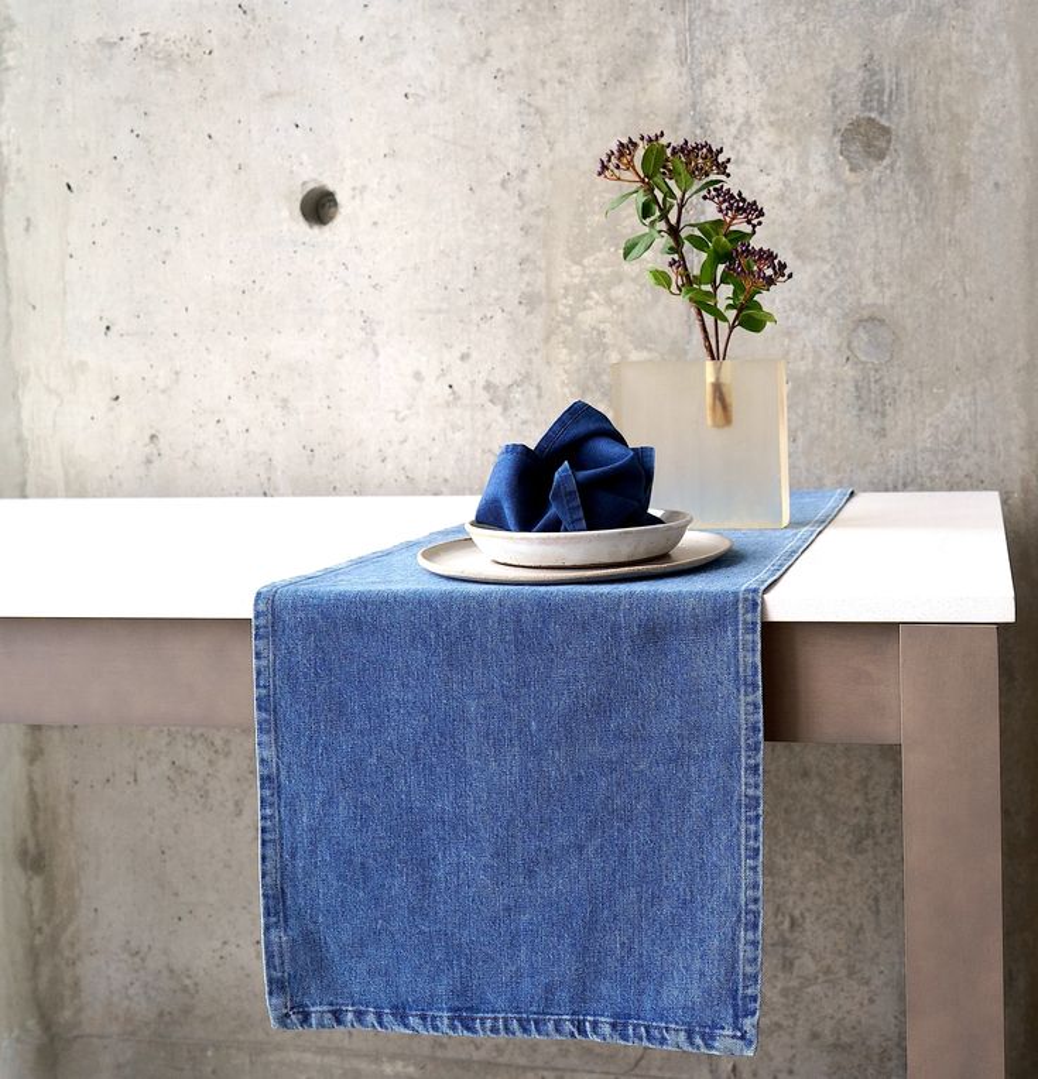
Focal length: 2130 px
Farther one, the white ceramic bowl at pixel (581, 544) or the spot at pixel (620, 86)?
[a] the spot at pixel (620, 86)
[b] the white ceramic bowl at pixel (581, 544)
a

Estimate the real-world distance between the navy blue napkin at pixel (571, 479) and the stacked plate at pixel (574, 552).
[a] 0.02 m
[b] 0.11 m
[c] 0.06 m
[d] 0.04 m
c

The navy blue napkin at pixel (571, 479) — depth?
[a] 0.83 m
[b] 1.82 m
b

